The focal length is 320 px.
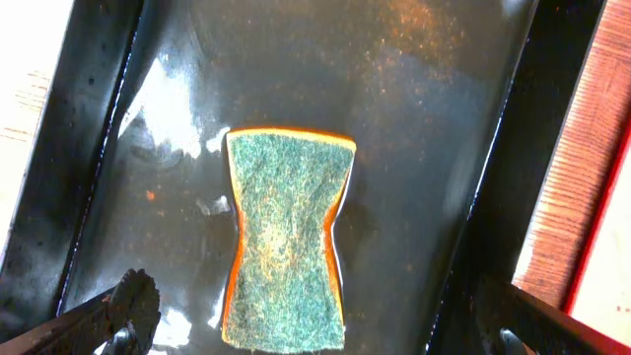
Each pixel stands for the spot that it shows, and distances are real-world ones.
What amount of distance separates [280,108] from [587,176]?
0.171 metres

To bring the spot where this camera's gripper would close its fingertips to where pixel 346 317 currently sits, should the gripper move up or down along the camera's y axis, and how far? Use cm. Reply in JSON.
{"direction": "down", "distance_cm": 3.7}

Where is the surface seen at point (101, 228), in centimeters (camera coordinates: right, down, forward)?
(-10.1, 2.3, 14.8)

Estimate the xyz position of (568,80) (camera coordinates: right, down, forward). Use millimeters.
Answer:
(103, -40, 129)

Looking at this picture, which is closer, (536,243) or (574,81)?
(574,81)

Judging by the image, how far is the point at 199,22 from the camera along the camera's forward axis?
0.148 meters

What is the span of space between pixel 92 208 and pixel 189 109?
6.4cm

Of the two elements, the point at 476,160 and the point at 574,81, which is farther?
the point at 476,160

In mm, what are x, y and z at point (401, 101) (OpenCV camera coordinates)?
(42, -38, 159)

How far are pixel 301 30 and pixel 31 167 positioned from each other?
121 millimetres

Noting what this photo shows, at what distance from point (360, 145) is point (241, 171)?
0.196 ft

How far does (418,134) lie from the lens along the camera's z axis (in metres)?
0.160

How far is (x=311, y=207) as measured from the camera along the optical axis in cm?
13.5

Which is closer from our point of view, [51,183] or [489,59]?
[51,183]

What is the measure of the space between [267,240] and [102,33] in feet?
0.347

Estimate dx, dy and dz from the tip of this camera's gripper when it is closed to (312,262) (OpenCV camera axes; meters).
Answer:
(-0.001, 0.002, 0.040)

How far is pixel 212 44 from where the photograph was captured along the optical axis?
0.149 m

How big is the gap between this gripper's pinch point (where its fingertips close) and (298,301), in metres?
0.044

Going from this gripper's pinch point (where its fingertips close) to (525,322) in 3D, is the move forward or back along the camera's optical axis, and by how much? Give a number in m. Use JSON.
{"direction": "back", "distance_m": 0.024}

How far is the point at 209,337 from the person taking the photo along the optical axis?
0.157 metres

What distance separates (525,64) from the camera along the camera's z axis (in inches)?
6.16

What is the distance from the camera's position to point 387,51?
0.157m

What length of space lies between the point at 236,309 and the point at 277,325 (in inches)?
0.74

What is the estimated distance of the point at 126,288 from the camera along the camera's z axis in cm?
8.1

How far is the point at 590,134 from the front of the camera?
0.570 feet
